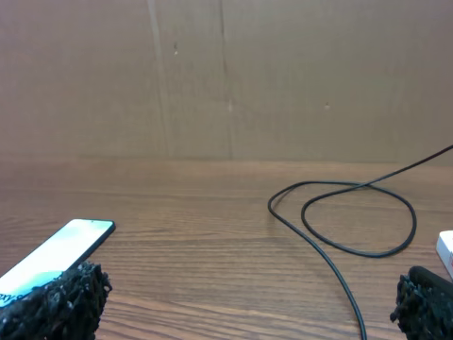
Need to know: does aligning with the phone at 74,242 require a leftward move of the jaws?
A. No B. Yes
B.
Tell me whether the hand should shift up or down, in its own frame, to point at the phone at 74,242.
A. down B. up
A.
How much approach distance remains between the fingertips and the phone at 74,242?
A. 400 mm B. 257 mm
B.
